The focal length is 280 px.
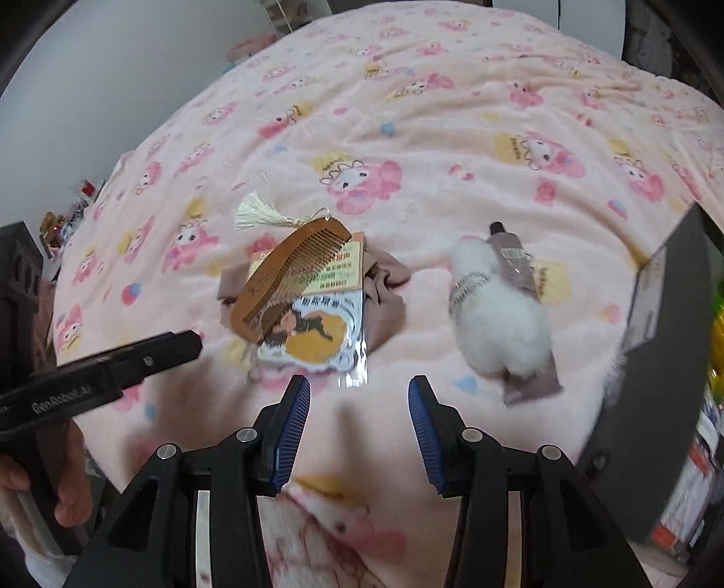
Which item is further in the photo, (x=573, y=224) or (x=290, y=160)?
(x=290, y=160)

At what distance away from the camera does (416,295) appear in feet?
0.663

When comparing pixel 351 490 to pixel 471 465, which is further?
pixel 351 490

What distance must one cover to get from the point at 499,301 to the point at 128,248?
18.35 inches

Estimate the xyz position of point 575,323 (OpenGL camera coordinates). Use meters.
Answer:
(0.163, -0.011, -0.161)

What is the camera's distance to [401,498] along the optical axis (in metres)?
0.143

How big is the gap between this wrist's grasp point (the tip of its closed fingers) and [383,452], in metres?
0.064

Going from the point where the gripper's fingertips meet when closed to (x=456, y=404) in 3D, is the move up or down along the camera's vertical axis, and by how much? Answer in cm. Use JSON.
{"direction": "down", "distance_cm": 2.4}

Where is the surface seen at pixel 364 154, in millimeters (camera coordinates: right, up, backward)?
(8, 166, -268)

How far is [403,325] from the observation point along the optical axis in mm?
195

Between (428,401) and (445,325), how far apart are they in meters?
0.101

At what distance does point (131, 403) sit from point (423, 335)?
0.301 metres

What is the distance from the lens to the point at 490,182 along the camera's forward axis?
22.4 centimetres

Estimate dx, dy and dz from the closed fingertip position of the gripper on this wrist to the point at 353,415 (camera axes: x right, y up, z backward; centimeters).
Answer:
(-0.4, -3.4, -4.4)

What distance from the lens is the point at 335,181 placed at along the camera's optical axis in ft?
0.851

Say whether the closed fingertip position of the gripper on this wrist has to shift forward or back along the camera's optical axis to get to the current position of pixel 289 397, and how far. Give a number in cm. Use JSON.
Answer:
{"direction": "back", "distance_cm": 2.9}

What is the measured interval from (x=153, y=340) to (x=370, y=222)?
190 millimetres

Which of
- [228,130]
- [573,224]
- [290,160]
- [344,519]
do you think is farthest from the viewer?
[228,130]

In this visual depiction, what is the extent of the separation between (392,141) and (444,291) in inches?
7.36

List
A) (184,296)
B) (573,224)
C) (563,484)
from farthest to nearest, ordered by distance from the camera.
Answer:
(184,296), (573,224), (563,484)

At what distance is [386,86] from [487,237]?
30.1cm

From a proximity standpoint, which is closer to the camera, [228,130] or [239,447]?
[239,447]

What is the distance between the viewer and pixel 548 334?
4.68 inches

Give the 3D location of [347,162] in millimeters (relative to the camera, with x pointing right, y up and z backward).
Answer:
(-11, 156, -268)

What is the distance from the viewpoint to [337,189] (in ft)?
0.834

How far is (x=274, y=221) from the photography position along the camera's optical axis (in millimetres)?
248

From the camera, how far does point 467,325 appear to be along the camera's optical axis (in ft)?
0.504
